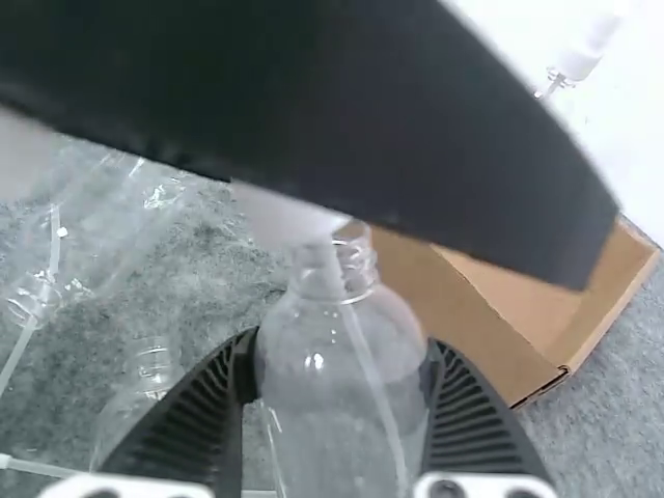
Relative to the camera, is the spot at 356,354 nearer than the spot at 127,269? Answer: Yes
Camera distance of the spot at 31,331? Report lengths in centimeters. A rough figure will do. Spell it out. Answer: Nineteen centimetres
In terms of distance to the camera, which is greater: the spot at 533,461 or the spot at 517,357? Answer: The spot at 517,357
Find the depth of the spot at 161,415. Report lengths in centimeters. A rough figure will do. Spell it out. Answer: Nine centimetres
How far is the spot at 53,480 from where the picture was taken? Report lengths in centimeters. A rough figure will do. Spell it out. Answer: Sixteen centimetres
